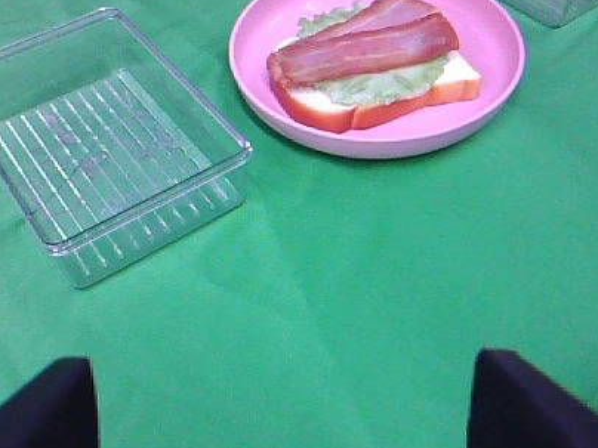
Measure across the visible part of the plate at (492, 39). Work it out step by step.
True span ≈ 20.7 cm
Edge pixels: (230, 59), (524, 59)
Span in the image = 524 - 230 = 294 px
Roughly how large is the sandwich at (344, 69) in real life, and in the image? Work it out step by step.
True span ≈ 13.8 cm
Edge pixels: (273, 90), (458, 37)
Span in the image = √((458 - 273)² + (90 - 37)²) = 192 px
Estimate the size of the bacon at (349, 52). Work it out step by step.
True span ≈ 13.5 cm
Edge pixels: (270, 69), (454, 32)
Span in the image = √((454 - 270)² + (69 - 32)²) = 188 px
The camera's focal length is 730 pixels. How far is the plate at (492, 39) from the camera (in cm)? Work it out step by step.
Distance from the camera = focal length · true span / span in the image = 730 · 20.7 / 294 = 51.4 cm
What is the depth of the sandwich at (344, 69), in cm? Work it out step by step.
Distance from the camera = focal length · true span / span in the image = 730 · 13.8 / 192 = 52.5 cm
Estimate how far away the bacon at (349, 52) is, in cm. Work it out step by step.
Distance from the camera = focal length · true span / span in the image = 730 · 13.5 / 188 = 52.4 cm
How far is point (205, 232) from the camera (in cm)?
45.9
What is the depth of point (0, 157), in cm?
51.0
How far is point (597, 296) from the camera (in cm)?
41.9
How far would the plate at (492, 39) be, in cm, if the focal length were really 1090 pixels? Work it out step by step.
Distance from the camera = focal length · true span / span in the image = 1090 · 20.7 / 294 = 76.7 cm
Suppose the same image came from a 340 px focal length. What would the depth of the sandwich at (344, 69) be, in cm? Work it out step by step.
Distance from the camera = focal length · true span / span in the image = 340 · 13.8 / 192 = 24.4 cm
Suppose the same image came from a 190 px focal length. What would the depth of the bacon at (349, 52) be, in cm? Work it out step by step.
Distance from the camera = focal length · true span / span in the image = 190 · 13.5 / 188 = 13.6 cm
